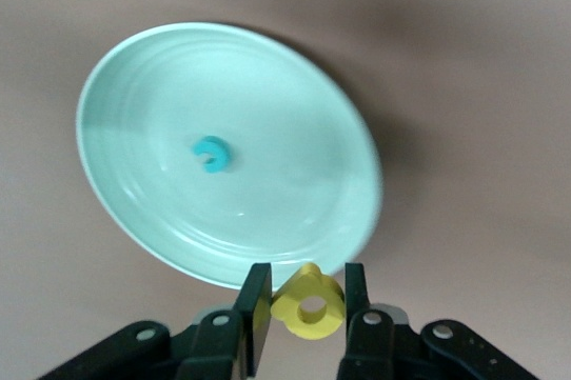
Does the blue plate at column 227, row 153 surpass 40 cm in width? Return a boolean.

False

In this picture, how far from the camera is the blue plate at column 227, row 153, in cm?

26.8 cm.

